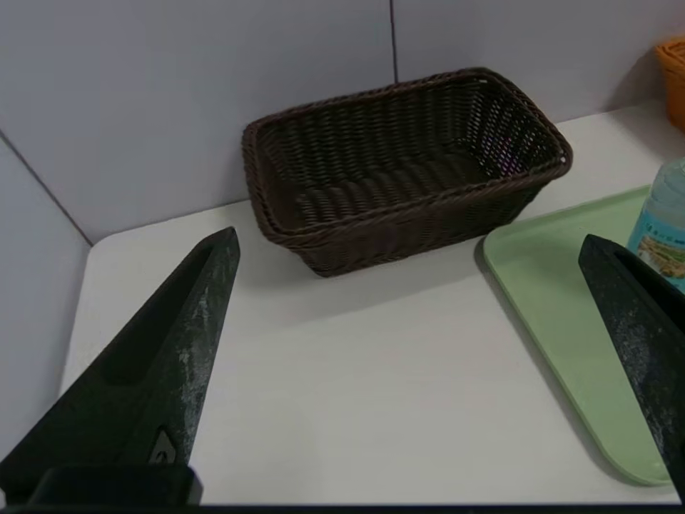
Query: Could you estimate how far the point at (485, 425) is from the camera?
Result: 0.355 m or so.
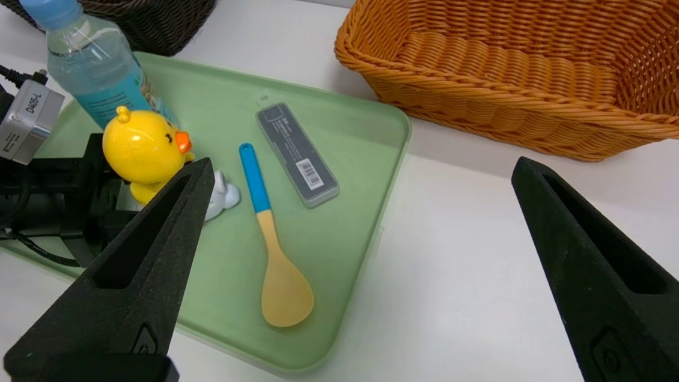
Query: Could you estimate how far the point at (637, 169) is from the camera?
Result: 0.358 m or so.
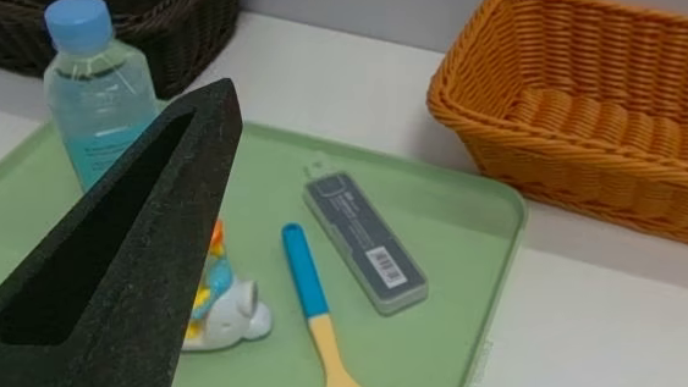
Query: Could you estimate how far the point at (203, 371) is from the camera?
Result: 0.489 m or so.
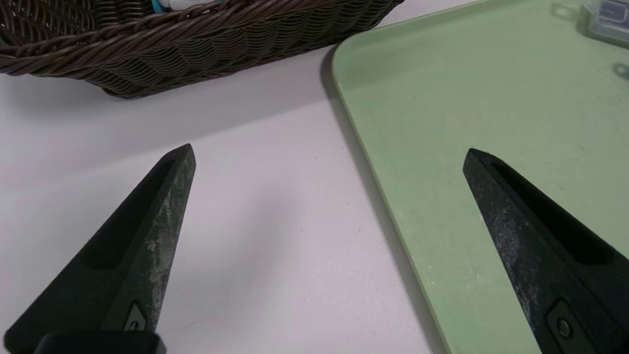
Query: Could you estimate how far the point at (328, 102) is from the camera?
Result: 0.286 m or so.
